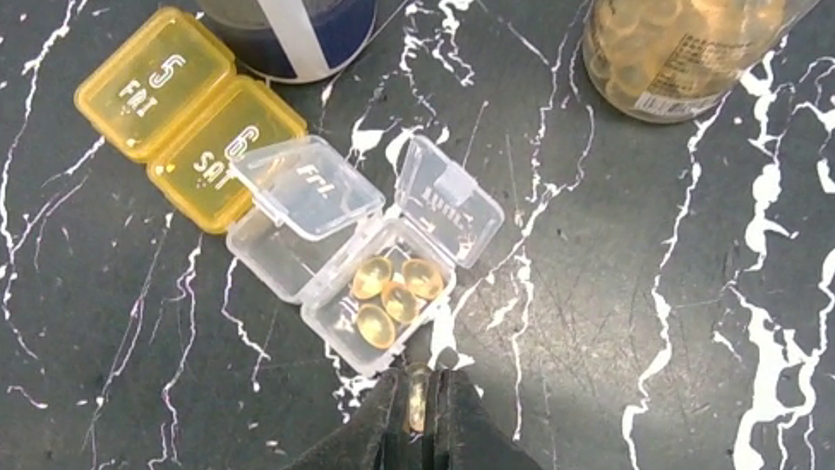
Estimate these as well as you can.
> Measure the small oblong pill box located at <143, 95> for me, longest side. Give it in cm.
4.1 centimeters
> Compute the depth of the small oblong pill box located at <143, 95> in camera coordinates. Give it in cm.
18.7 centimeters
> how wide would u say the small oblong pill box located at <143, 95> is
Give it in cm.
2.9 centimeters
